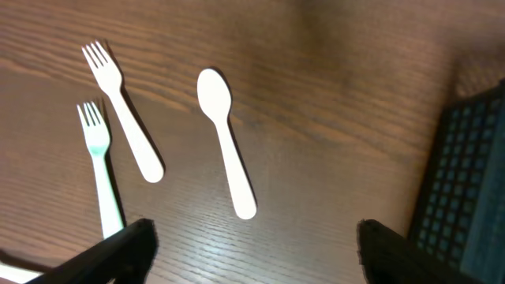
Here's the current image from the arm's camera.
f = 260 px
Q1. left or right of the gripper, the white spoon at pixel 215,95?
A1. left

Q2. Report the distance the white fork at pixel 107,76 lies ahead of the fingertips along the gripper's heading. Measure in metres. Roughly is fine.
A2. 0.21

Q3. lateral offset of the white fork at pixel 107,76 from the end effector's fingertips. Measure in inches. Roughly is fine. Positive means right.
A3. -6

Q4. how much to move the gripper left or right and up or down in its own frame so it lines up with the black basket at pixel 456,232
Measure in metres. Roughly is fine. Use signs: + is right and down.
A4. [0.16, 0.08]

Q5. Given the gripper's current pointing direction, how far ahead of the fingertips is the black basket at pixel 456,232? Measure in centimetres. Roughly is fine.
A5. 8

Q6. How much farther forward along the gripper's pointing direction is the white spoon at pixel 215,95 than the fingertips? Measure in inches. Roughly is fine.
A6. 8

